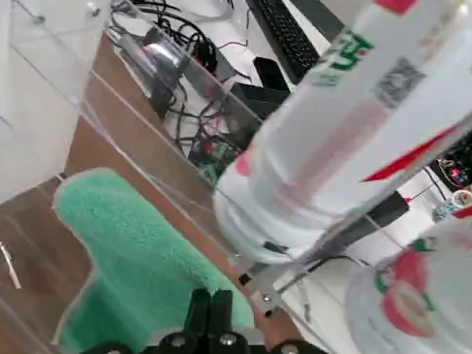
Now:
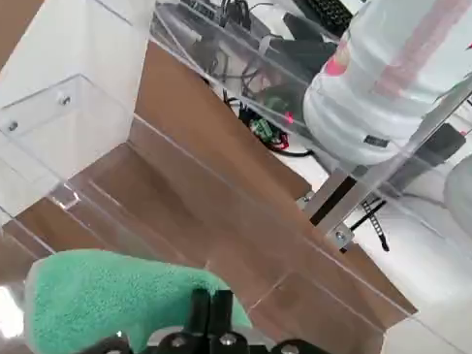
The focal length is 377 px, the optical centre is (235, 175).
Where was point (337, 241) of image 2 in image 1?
[263, 303]
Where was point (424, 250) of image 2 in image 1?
hidden
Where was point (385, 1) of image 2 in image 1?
[288, 120]
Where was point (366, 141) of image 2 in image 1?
[265, 246]
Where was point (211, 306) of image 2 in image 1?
on the gripper
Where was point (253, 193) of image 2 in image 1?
hidden
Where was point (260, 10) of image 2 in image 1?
[230, 49]
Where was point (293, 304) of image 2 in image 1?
out of view
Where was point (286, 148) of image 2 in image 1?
hidden
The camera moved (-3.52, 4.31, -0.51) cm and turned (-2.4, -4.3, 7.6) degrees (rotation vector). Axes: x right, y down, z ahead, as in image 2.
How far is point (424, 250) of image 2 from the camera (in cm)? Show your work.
Same point in image 1: hidden, so can't triangulate
Estimated depth ≈ 47.8 cm
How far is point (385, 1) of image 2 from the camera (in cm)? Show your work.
Same point in image 1: (288, 120)
Lens distortion: small
Corrected for the turn = (288, 120) rotated by (2.4, 4.3, -7.6) degrees = (309, 94)
Disparity in y = 94 - 1 = 93 px
Pixels from centre = 94 - 175 = -81 px
Depth = (focal length · move down - pixels from centre · move ahead) / disparity = (377 · 4.31 - (-81) · (-0.51)) / 93 = (1624.87 - 41.31) / 93 = 1583.56 / 93 = 17.0 cm
